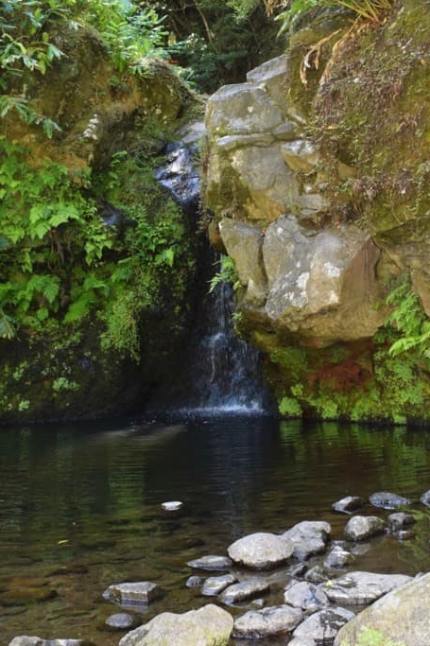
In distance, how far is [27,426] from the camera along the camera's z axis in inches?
473

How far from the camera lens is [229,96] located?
386 inches

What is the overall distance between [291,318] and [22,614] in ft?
20.0

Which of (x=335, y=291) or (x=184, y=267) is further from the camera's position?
(x=184, y=267)

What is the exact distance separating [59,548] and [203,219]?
690 centimetres

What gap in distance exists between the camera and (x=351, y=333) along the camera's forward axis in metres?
9.30

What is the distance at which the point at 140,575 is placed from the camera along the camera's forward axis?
4036mm

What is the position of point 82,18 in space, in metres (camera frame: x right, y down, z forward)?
(-2.47, -5.69, 13.10)

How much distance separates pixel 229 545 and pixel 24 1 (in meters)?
11.0

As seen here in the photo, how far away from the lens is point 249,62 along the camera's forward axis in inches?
780

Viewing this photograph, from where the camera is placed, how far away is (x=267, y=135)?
952 centimetres

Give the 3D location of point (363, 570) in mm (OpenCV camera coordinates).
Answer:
(846, 1412, 3894)

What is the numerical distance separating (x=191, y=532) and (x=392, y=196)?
4409 mm

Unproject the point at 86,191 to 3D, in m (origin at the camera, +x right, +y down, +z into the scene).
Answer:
(-2.37, -2.42, 12.84)

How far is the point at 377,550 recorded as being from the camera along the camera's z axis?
4.24 m

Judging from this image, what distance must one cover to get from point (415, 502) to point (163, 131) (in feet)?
34.1

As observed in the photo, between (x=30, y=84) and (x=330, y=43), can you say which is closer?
(x=330, y=43)

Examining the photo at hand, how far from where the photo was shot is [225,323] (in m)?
12.6

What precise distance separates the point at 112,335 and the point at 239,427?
3194mm

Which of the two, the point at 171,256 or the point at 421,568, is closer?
the point at 421,568

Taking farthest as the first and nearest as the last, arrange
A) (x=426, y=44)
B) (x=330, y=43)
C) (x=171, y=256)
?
(x=171, y=256) → (x=330, y=43) → (x=426, y=44)

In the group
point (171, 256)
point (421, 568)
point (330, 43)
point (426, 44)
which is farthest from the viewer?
point (171, 256)

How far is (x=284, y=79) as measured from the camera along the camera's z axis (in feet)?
30.8
